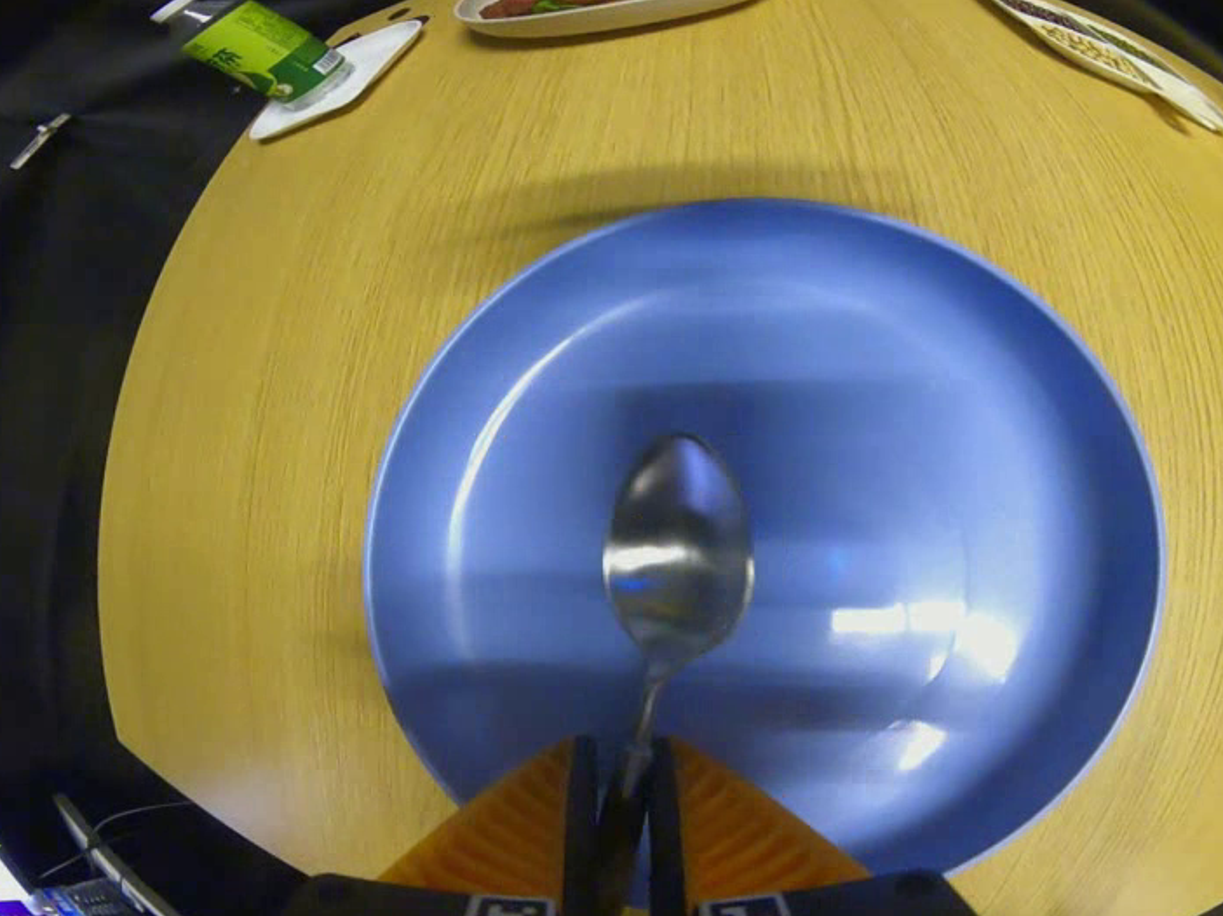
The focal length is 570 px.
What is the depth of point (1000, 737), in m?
0.12
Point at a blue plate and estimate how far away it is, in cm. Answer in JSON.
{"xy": [790, 328], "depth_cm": 14.3}
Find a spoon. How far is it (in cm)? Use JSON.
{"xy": [680, 542], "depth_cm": 13.8}
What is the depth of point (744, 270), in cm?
14.0
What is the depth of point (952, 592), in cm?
12.9
